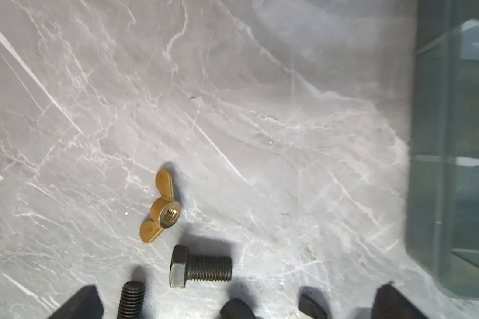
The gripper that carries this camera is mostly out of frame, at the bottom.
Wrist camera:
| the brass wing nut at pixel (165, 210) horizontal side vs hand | left |
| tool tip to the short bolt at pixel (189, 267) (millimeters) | 105 |
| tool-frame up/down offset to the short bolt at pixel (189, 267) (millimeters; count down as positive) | 69 |
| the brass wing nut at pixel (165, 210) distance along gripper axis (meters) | 0.091 |
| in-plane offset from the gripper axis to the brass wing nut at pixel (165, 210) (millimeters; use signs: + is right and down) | -49, 41 |
